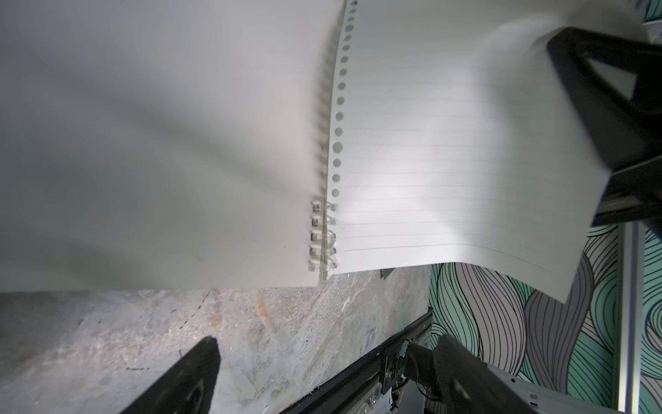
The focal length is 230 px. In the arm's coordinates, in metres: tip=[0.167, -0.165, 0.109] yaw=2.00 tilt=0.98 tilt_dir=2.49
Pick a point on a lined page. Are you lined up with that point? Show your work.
Lined page: pixel (470, 174)
Going straight down, the gripper lands at: (205, 285)
Gap right in the picture ≈ 0.114 m
Gap up in the picture ≈ 0.070 m
Picture right, in the arm's axes = (cos(yaw), sin(yaw)) = (cos(2.00), sin(2.00)) = (-0.416, 0.909)
Picture up, in the arm's axes = (-sin(yaw), cos(yaw)) = (-0.909, -0.416)
Move = gap right * picture right + gap up * picture up = 0.114 * (-0.416, 0.909) + 0.070 * (-0.909, -0.416) = (-0.111, 0.075) m
Target = tip + move = (0.167, -0.165) + (-0.111, 0.075) = (0.056, -0.090) m
Distance to move = sqrt((-0.111)^2 + 0.075^2) = 0.134 m
Lined up (within 0.02 m)? 0.134 >= 0.02, so no
